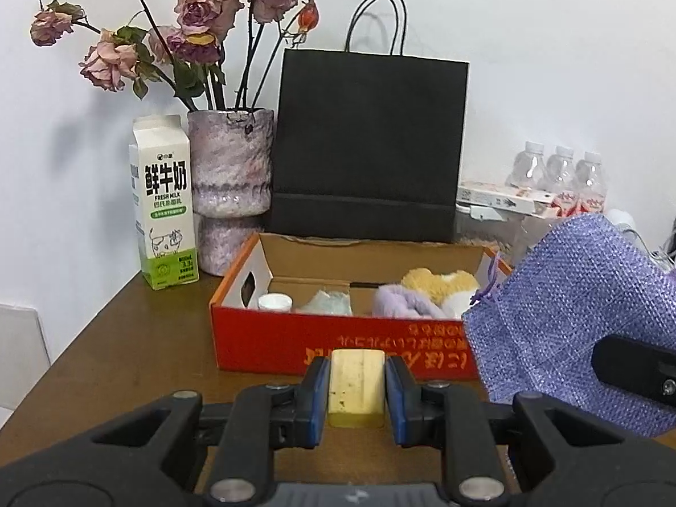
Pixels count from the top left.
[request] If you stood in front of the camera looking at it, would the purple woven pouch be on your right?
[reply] No.
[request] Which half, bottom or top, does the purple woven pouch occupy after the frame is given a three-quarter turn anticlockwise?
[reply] Bottom.
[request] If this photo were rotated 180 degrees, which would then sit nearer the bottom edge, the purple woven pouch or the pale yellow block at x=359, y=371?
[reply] The purple woven pouch.
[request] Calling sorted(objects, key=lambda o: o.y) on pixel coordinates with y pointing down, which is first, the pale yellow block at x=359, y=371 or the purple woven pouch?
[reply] The purple woven pouch.
